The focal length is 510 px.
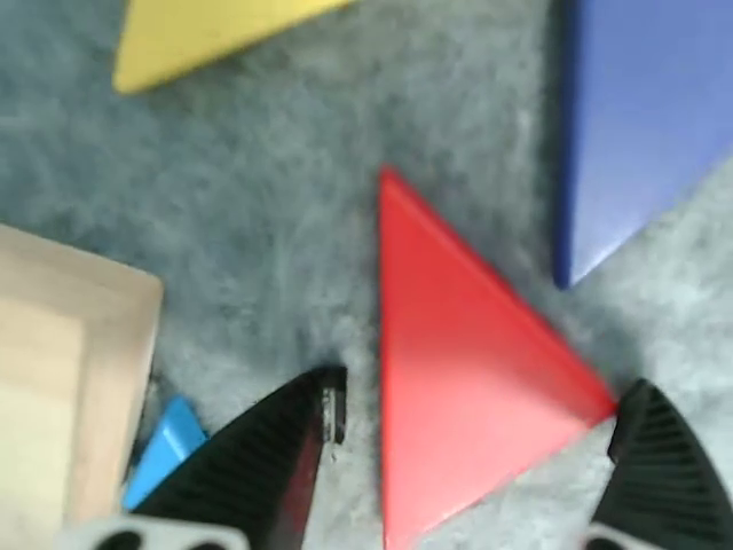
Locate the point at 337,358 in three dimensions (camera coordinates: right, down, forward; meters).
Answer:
(-0.009, 0.018, 0.113)

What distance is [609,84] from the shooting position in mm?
78

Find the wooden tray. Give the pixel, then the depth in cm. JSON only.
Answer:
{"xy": [69, 379], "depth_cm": 11.6}

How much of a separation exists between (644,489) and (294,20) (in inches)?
3.52

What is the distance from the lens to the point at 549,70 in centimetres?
8.6

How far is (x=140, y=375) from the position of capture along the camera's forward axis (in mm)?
111

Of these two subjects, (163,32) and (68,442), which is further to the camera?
(68,442)

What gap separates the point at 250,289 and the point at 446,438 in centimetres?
5.3

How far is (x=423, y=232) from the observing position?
0.306ft

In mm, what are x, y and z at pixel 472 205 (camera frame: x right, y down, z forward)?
(17, -13, 97)

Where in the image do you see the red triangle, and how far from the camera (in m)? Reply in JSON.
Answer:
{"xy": [458, 379], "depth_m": 0.106}

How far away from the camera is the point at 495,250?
3.96 inches

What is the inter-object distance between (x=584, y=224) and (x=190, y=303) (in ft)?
0.258

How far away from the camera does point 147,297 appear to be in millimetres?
100

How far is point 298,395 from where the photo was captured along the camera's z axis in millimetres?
103

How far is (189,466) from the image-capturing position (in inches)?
3.31

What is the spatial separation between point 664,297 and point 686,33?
0.051 metres

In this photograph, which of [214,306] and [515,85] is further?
[214,306]

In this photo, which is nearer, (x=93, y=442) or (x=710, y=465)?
(x=710, y=465)

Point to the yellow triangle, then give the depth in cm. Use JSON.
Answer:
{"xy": [207, 34], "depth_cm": 7.7}
